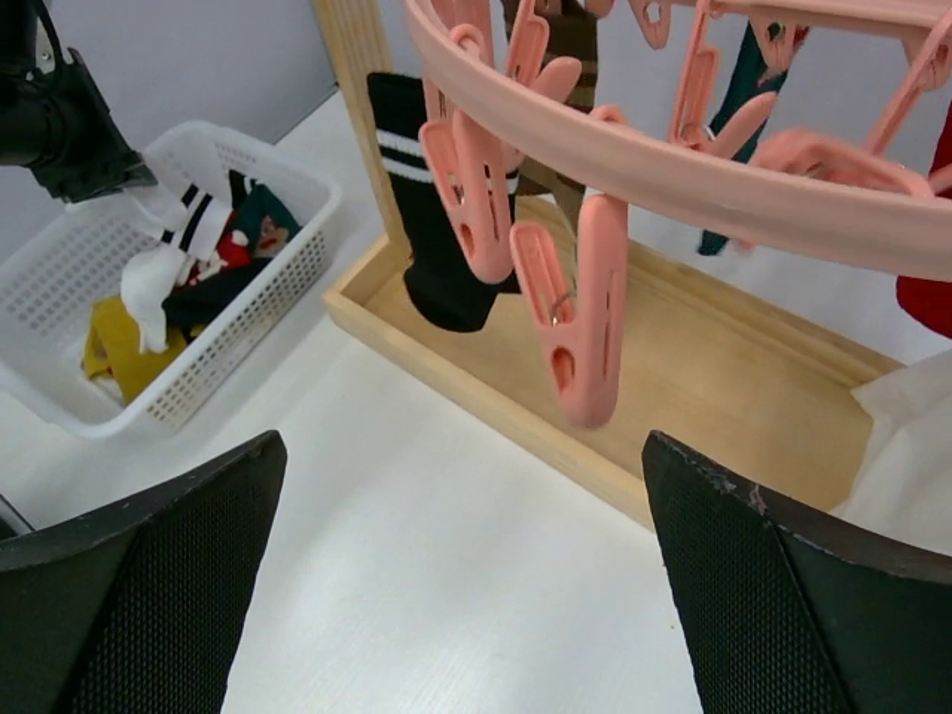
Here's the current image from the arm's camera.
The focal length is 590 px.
### Should the hand be moved left or right to match up with the white garment at pixel (x=906, y=446)?
right

### How much further along its pointing direction must the tool tip go to reach the level of the white garment at pixel (x=906, y=446)? [centimeters] Roughly is fine. Say it as you would aloud.
fourteen centimetres

